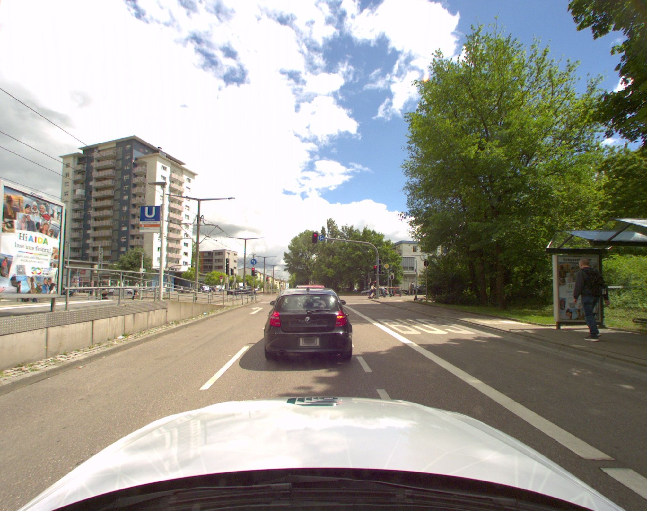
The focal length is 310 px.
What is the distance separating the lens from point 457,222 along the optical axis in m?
15.1

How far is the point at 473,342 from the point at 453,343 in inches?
19.0

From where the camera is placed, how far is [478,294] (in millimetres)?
20901

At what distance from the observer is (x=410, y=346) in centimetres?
720

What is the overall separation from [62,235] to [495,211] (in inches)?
685

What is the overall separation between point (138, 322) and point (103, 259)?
3221mm

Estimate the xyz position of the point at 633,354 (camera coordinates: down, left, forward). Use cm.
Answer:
(181, -564, 585)

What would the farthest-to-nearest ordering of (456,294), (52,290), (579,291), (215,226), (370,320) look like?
(215,226) > (456,294) > (370,320) > (579,291) > (52,290)

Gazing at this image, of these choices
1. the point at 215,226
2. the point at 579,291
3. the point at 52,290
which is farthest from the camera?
the point at 215,226

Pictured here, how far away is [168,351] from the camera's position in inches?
264

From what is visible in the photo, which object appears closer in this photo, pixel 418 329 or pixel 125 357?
pixel 125 357

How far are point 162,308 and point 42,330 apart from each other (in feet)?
15.2

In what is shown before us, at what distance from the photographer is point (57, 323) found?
5.63 m

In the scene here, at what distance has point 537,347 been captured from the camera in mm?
7348

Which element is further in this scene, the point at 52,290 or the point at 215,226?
the point at 215,226

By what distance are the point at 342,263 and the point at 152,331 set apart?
54885mm

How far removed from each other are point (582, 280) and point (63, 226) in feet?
37.6

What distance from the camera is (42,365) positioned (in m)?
4.96

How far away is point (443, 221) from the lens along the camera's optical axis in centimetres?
1474

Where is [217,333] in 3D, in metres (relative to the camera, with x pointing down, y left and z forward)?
(2.34, 3.20, 9.09)

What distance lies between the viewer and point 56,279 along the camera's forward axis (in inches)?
229

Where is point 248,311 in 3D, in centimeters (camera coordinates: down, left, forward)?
(304, 411, 1655)
